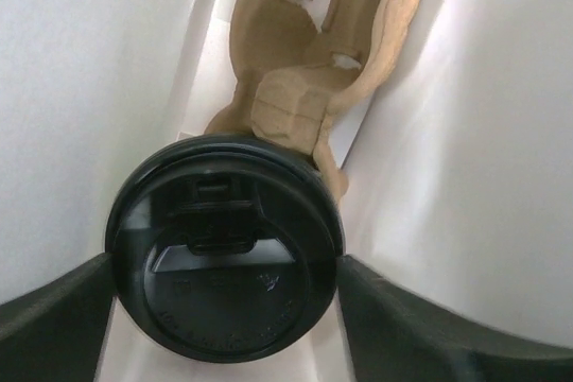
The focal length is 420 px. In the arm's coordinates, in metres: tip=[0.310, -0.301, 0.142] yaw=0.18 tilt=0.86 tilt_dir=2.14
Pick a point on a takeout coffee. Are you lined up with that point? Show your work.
Takeout coffee: at (225, 231)
Spot straight below the gripper: (225, 265)
Gap right in the picture ~ 0.004 m
Gap up in the picture ~ 0.013 m
Picture right, in the arm's axes = (cos(yaw), sin(yaw)) = (cos(0.18), sin(0.18)) = (0.984, 0.179)
Picture up, in the arm's axes = (-sin(yaw), cos(yaw)) = (-0.179, 0.984)
Move = gap right * picture right + gap up * picture up = 0.004 * (0.984, 0.179) + 0.013 * (-0.179, 0.984) = (0.002, 0.014) m
New position = tip + move = (0.310, -0.301) + (0.002, 0.014) = (0.312, -0.287) m
Length of the move = sqrt(0.002**2 + 0.014**2) = 0.014 m
Lined up (within 0.02 m)? 0.014 < 0.02, so yes
